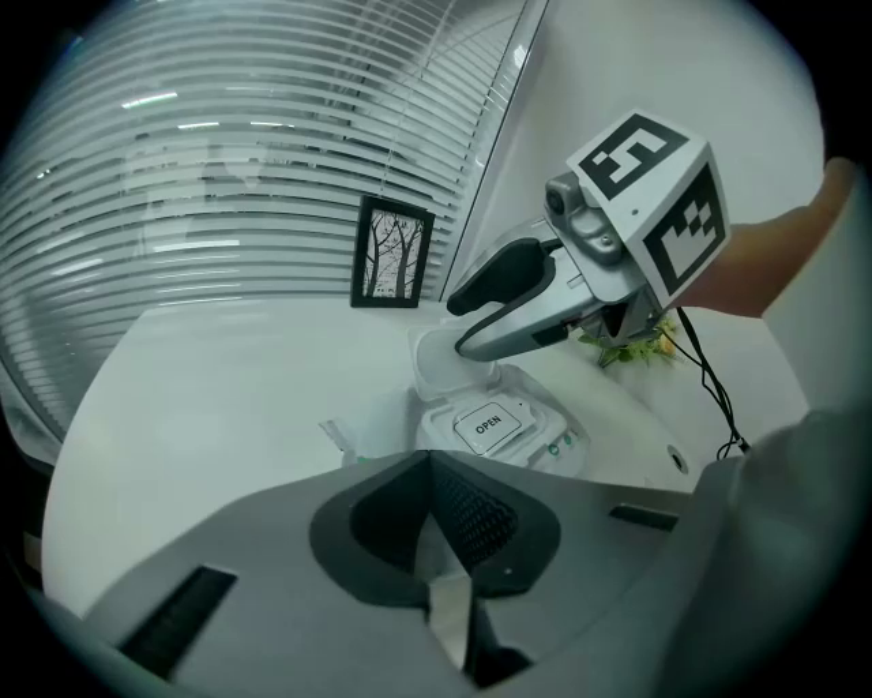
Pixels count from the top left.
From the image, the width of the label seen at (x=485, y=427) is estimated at 0.03m.
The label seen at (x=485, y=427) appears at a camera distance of 0.14m.
